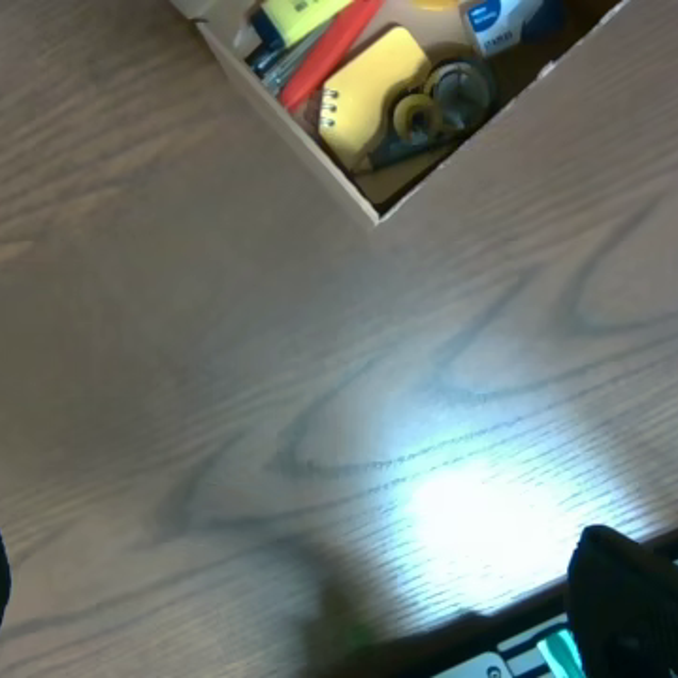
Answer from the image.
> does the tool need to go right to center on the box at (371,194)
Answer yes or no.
yes
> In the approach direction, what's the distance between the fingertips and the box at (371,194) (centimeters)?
31.1 centimeters
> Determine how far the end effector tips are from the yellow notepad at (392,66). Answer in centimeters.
34.9 centimeters
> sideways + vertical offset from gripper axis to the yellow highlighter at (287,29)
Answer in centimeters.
right: 0.3 centimeters; up: 7.9 centimeters
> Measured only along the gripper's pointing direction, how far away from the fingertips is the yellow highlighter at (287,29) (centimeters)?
34.2 centimeters
